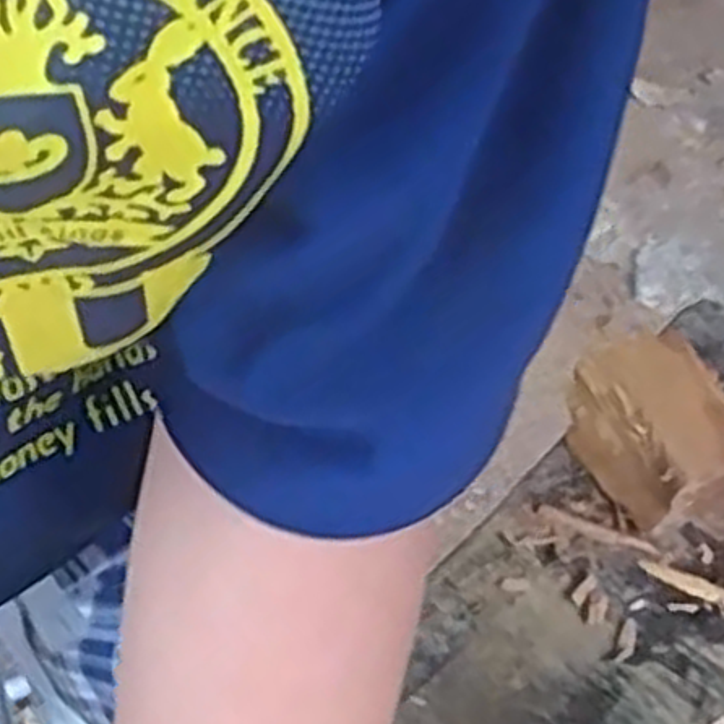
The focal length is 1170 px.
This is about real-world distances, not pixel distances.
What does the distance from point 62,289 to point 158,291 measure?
1.7cm

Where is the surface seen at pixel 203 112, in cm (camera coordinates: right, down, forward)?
(-2.2, -3.4, 16.4)

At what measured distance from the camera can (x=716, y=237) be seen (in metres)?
1.978

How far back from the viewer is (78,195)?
6.75 inches

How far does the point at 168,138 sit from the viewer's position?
16.5 cm

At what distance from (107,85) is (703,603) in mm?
520

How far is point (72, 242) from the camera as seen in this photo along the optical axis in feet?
0.602

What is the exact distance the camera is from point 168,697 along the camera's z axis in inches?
11.48

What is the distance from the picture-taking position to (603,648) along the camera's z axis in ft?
1.897

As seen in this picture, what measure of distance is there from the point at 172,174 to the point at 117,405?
21.7cm

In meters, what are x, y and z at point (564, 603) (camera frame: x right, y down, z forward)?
(0.105, 0.125, 0.598)

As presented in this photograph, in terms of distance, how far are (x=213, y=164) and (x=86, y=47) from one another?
28 mm

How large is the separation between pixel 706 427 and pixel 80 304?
0.491 m

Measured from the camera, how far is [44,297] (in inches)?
7.76

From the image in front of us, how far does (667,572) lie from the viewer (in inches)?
24.11

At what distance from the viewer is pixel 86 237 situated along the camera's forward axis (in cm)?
18.2

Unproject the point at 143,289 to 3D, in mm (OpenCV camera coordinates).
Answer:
(-37, -12, 202)
